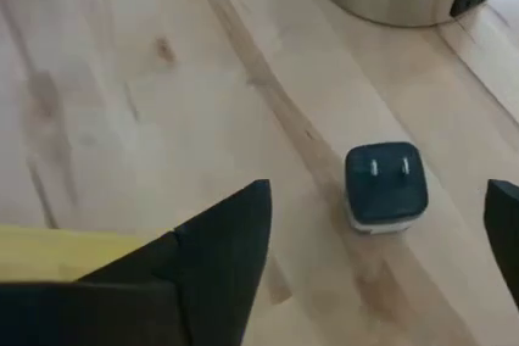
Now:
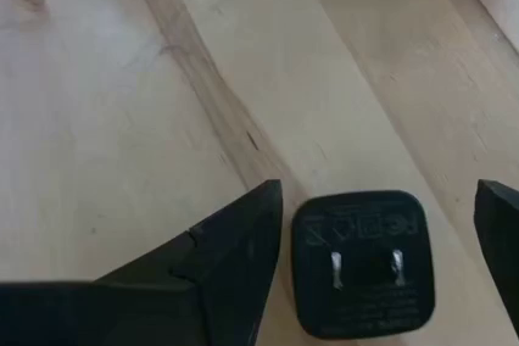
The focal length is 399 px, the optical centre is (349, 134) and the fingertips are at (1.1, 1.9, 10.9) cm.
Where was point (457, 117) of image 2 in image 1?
[441, 116]
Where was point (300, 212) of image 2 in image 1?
[349, 155]
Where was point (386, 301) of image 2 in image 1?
[401, 196]
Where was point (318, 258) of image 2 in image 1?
[361, 177]
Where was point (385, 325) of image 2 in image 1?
[401, 211]
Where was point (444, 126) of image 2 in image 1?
[432, 121]
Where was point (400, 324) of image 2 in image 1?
[409, 210]
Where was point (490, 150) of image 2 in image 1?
[463, 135]
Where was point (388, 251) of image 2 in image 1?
[401, 170]
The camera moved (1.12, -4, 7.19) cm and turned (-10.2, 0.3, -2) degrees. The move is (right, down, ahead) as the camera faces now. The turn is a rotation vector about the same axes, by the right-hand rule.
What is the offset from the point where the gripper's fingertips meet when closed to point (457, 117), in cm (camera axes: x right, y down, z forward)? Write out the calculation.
In image 1: (441, 116)
Lens distortion: small
Corrected for the turn = (441, 116) rotated by (10.2, -0.3, 2) degrees = (443, 47)
Disparity in y = 47 - 117 = -70 px
Pixels from centre = 47 - 134 = -87 px
Depth = (focal length × move down - pixels from centre × move ahead) / disparity = (399 × (-4) - (-87) × 7.19) / (-70) = (-1596 - (-625.53)) / (-70) = -970.47 / (-70) = 13.9 cm
Right of the camera = (x - centre x) × depth / focal length = (457 - 349) × 13.9 / 399 = 3.8 cm
Down from the camera = (y - centre y) × depth / focal length = (117 - 134) × 13.9 / 399 = -0.6 cm
From the fingertips = (right, down, depth) - fingertips = (3.8, -0.6, 13.9) - (1.1, 1.9, 10.9) = (2.7, -2.5, 3.0) cm
Between the fingers? no
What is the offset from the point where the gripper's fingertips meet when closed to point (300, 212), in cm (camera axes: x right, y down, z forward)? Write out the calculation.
In image 1: (349, 155)
Lens distortion: small
Corrected for the turn = (349, 155) rotated by (10.2, -0.3, 2) degrees = (347, 84)
Disparity in y = 84 - 212 = -128 px
Pixels from centre = 84 - 134 = -50 px
Depth = (focal length × move down - pixels from centre × move ahead) / disparity = (399 × (-4) - (-50) × 7.19) / (-128) = (-1596 - (-359.5)) / (-128) = -1236.5 / (-128) = 9.7 cm
Right of the camera = (x - centre x) × depth / focal length = (300 - 349) × 9.7 / 399 = -1.2 cm
Down from the camera = (y - centre y) × depth / focal length = (212 - 134) × 9.7 / 399 = 1.9 cm
From the fingertips = (right, down, depth) - fingertips = (-1.2, 1.9, 9.7) - (1.1, 1.9, 10.9) = (-2.3, 0.0, -1.2) cm
Between the fingers? maybe
